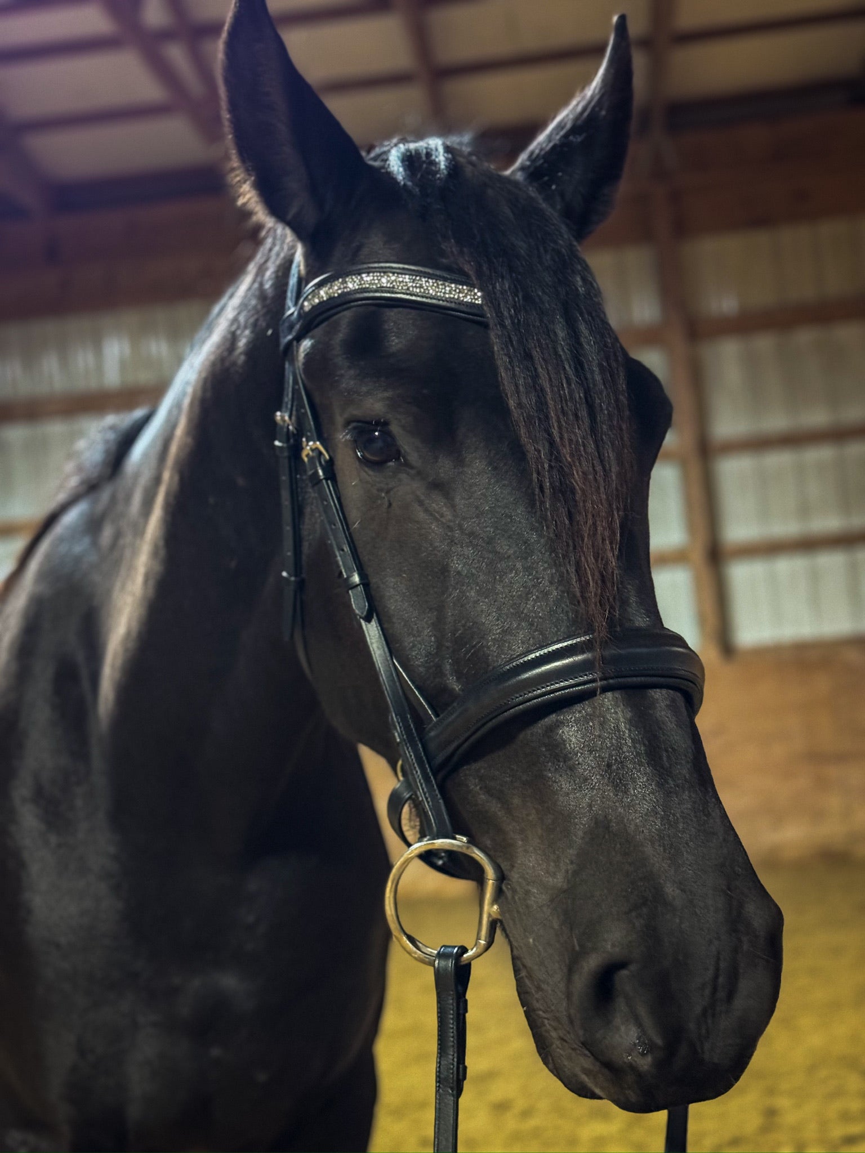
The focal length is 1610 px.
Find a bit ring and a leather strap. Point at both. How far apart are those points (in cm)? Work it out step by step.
Bit ring: at (484, 910), depth ≈ 112.4 cm
Leather strap: at (360, 598), depth ≈ 117.8 cm
Gap in the image plane ≈ 23.4 cm
Depth gap = 117.8 − 112.4 = 5.4 cm
Total distance = √(gap in the image plane² + depth gap²) = √(23.4² + 5.4²) = 24.0 cm
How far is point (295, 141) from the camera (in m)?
1.227
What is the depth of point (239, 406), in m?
1.340
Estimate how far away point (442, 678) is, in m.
1.141
